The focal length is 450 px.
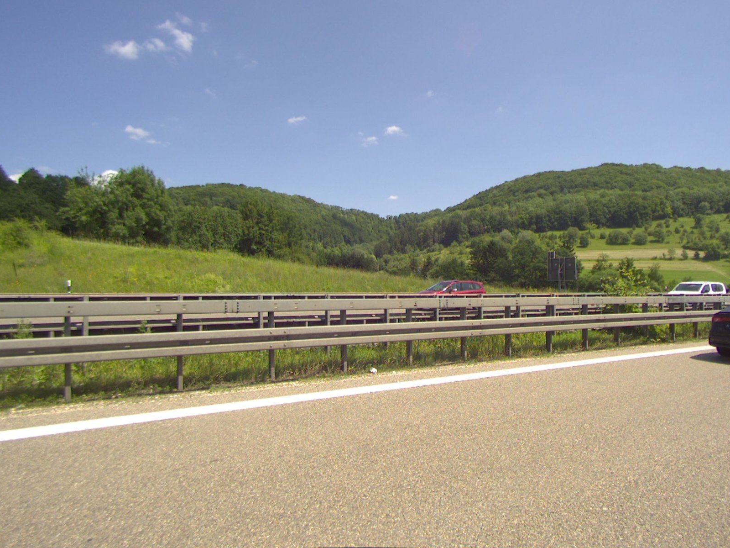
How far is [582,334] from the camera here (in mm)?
11055

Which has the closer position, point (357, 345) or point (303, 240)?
point (357, 345)

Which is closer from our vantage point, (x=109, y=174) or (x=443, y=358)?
(x=443, y=358)

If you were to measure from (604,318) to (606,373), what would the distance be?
4.36 m

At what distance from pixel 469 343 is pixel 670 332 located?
7.85 m

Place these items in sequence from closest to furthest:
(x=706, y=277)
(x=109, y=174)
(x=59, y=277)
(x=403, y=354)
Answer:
1. (x=403, y=354)
2. (x=59, y=277)
3. (x=706, y=277)
4. (x=109, y=174)

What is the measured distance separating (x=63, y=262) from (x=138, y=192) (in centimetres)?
2854

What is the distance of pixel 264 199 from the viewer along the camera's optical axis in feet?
213

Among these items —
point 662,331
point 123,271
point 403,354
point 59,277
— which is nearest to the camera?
point 403,354

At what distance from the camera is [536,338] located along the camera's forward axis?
10751 millimetres

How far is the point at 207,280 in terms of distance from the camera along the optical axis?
2749 centimetres

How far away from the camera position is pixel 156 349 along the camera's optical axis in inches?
232

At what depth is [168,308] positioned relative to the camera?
20.4 feet

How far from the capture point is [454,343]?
987cm

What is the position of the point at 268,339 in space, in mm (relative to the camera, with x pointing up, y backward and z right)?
(-937, -6702, -1434)

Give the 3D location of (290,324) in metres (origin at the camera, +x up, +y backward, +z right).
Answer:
(-0.91, -8.39, -1.40)

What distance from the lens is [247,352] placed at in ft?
24.5

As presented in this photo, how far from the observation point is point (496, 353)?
9.48m

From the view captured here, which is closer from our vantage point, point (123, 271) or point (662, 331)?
point (662, 331)

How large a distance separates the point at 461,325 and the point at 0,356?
7.00 meters

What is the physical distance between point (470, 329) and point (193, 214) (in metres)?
54.8

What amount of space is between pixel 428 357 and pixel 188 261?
2481cm

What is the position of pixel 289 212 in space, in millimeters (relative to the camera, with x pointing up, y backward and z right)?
(9665, -73844, -12343)
